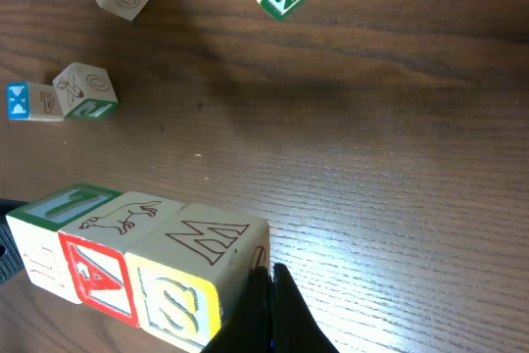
The green-edged block at (92,109) on the left side of the tool?
A: No
B: Yes
Answer:
B
In the camera on the hand, the green-edged block at (92,109) is how much up or down from the gripper center line?
Answer:
up by 1.6 centimeters
find the forward offset of the green-edged block at (92,109) from the fingertips along the approach axis
A: 25.5 centimeters
B: 7.8 centimeters
C: 11.6 centimeters
D: 17.2 centimeters
Answer:
D
